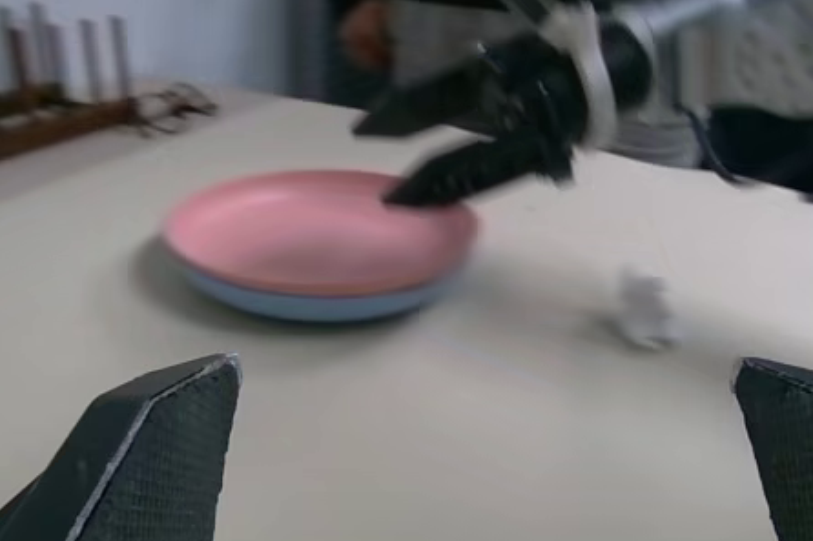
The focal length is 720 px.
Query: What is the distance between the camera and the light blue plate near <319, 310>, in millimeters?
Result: 371 mm
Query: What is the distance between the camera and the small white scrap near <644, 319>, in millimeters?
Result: 412 mm
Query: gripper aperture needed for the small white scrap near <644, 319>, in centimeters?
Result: 3.3 cm
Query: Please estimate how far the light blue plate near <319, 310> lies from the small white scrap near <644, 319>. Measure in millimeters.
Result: 185 mm
